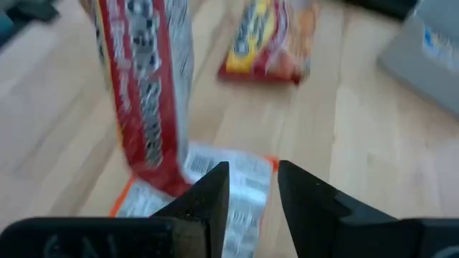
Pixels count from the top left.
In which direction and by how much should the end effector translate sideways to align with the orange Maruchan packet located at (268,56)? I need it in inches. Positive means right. 1.4
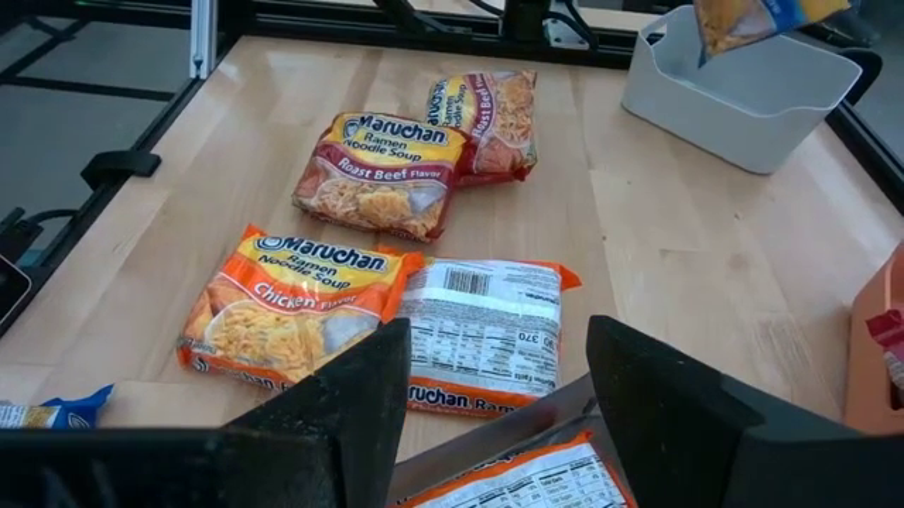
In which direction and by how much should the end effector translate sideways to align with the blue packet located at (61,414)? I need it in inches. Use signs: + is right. -8.7
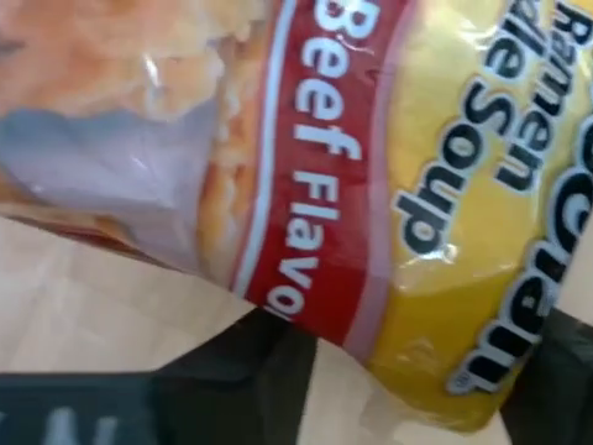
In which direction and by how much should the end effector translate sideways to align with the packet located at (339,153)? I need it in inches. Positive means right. -0.5
